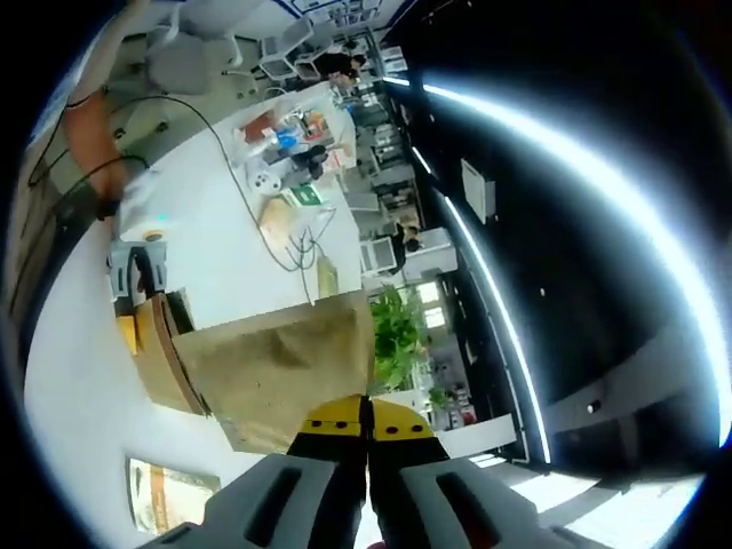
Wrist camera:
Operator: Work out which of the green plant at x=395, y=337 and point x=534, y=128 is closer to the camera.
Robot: The green plant at x=395, y=337.
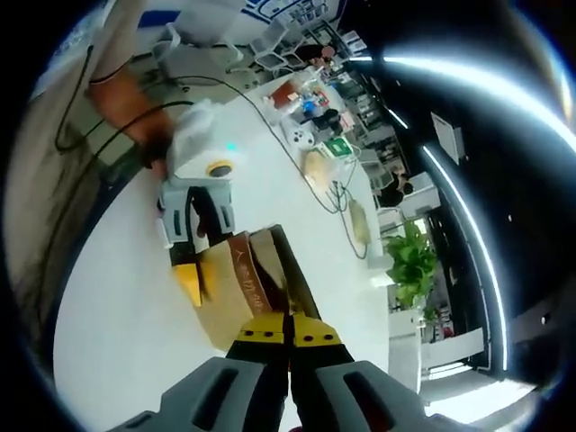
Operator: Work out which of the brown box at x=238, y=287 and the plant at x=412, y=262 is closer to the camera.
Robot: The brown box.
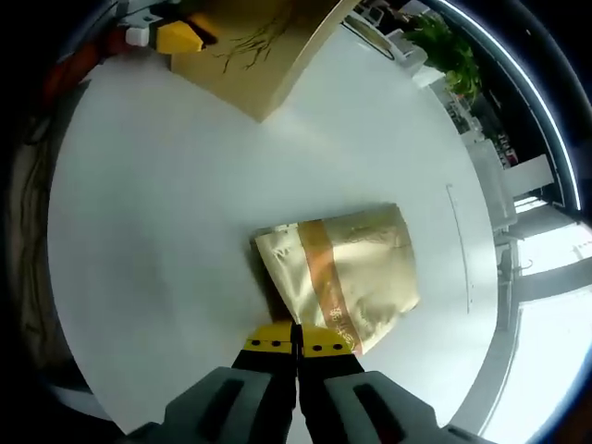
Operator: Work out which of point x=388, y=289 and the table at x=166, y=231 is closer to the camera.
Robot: The table at x=166, y=231.
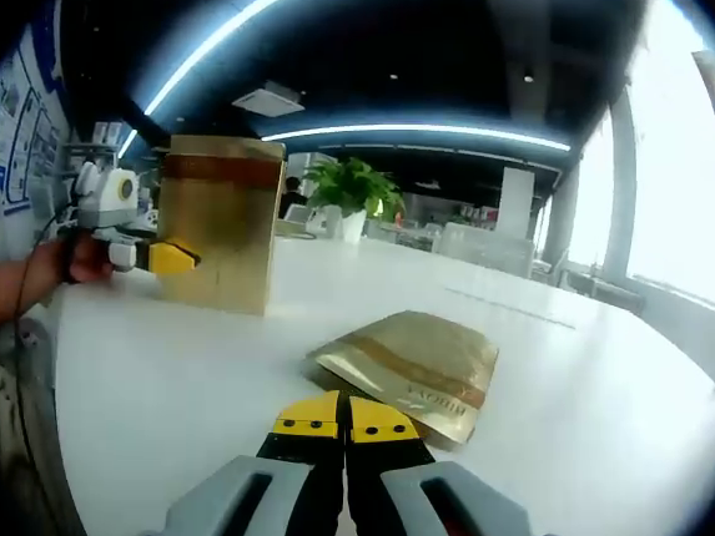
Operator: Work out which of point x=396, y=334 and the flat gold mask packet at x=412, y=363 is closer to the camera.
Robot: The flat gold mask packet at x=412, y=363.
